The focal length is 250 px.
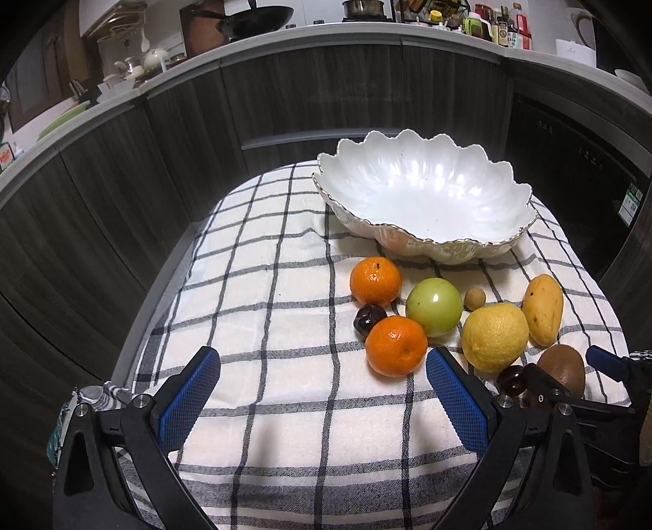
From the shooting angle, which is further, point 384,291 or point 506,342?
point 384,291

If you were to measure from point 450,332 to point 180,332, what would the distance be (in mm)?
267

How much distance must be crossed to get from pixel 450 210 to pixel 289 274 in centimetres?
23.2

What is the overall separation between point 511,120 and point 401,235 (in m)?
0.866

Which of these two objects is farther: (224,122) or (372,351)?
(224,122)

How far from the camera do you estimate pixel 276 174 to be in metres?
0.445

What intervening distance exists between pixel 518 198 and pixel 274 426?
0.371 m

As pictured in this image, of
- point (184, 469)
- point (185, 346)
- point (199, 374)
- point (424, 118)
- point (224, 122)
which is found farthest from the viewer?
point (224, 122)

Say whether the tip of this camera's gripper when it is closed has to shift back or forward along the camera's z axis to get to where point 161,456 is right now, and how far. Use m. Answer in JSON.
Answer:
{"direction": "back", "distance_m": 0.088}

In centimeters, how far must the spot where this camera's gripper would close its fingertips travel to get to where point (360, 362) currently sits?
8.0

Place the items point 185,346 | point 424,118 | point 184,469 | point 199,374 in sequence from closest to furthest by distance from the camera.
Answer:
point 199,374 → point 184,469 → point 185,346 → point 424,118

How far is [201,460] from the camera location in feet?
0.472

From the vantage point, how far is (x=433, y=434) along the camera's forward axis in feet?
0.477

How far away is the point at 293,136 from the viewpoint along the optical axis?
31.12 inches

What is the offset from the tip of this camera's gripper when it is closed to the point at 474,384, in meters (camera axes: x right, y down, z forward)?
(0.056, 0.005, -0.056)

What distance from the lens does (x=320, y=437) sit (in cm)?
15.7

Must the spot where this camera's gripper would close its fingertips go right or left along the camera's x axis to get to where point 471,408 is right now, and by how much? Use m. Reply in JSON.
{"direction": "right", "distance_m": 0.050}

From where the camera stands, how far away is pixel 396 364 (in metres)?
0.162

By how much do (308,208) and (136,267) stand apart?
2.652 ft

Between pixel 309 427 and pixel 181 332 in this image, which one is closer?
pixel 309 427

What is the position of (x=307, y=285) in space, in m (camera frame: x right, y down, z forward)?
(-0.015, 0.009, 0.255)

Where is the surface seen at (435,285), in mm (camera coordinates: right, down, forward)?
(89, 7, 186)

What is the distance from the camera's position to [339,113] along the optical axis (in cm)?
71.3

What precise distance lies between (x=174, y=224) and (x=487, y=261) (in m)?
1.173

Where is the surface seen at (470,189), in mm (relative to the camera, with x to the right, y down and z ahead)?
(230, -137, 325)

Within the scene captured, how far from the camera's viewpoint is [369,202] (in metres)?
0.334

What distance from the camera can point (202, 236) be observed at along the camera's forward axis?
1.112 feet
